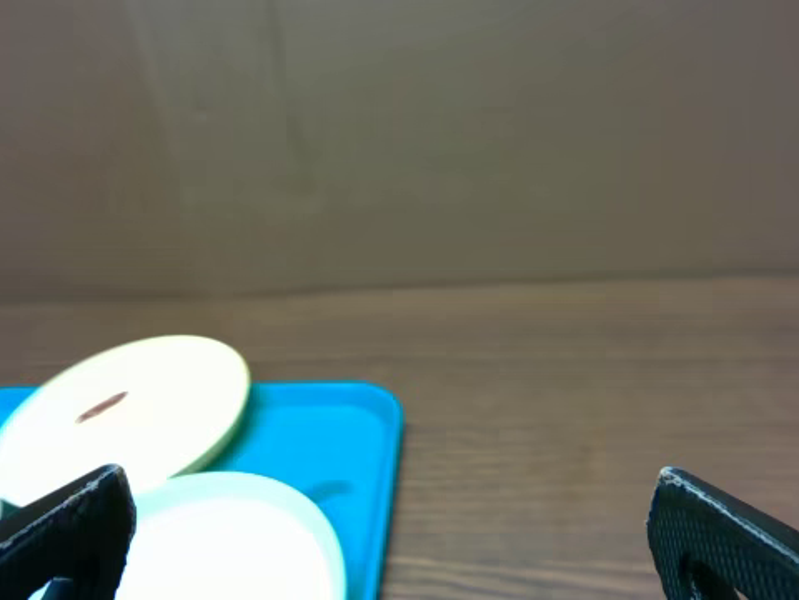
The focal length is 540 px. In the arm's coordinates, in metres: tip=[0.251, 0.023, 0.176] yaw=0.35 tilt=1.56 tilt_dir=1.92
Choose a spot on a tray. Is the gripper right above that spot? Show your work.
Tray: pixel (317, 440)
Spot straight below the gripper: below the image
Gap right in the image ≈ -0.071 m
Gap up in the image ≈ 0.239 m
Image right, in the arm's axes = (cos(yaw), sin(yaw)) = (cos(0.35), sin(0.35)) = (0.939, 0.343)
Image up, in the arm's axes = (-sin(yaw), cos(yaw)) = (-0.343, 0.939)
Move = gap right * image right + gap up * image up = -0.071 * (0.939, 0.343) + 0.239 * (-0.343, 0.939) = (-0.149, 0.200) m
New position = tip + move = (0.251, 0.023) + (-0.149, 0.200) = (0.102, 0.223) m
Length of the move = sqrt((-0.149)^2 + 0.200^2) = 0.249 m
Lined up (within 0.02 m)? 0.249 >= 0.02, so no
